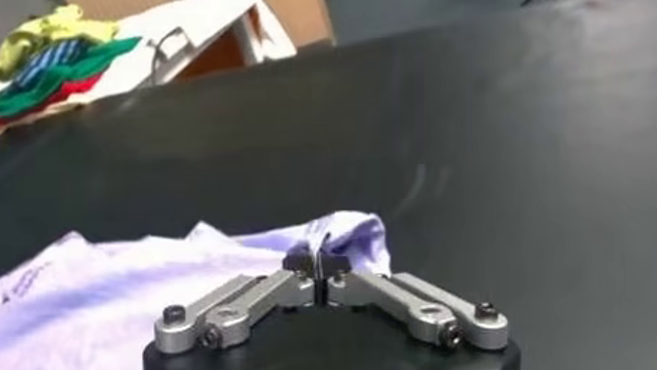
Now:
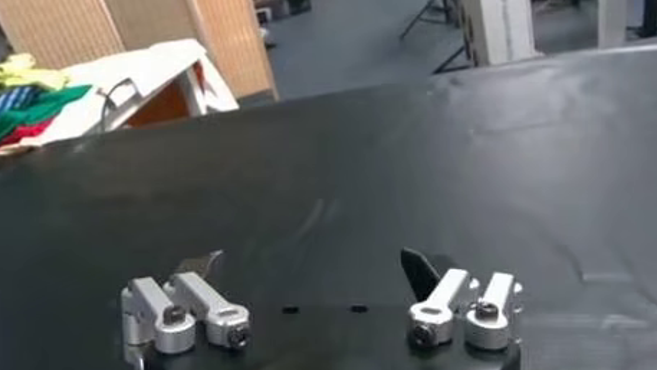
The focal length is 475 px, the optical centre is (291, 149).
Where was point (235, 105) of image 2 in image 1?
[294, 53]
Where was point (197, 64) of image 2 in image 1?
[253, 9]
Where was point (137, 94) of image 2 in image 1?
[189, 44]
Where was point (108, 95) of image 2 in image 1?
[158, 46]
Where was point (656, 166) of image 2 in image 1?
out of view
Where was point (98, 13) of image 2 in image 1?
out of view
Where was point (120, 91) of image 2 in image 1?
[170, 41]
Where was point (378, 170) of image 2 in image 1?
[499, 124]
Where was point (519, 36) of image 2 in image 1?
out of view
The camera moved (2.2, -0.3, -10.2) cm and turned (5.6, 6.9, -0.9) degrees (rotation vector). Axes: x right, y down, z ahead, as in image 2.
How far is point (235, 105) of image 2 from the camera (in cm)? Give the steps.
In image 1: (294, 53)
Lens distortion: small
Corrected for the turn = (294, 53) rotated by (-5.6, -6.9, 0.9) degrees = (238, 100)
Shift in y = 100 - 105 = -5 px, too small to triangulate
Estimated depth ~ 140.5 cm
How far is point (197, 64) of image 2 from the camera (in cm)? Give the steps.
In image 1: (253, 9)
Lens distortion: small
Corrected for the turn = (253, 9) rotated by (-5.6, -6.9, 0.9) degrees = (198, 55)
Shift in y = 55 - 64 = -9 px, too small to triangulate
Estimated depth ~ 134.8 cm
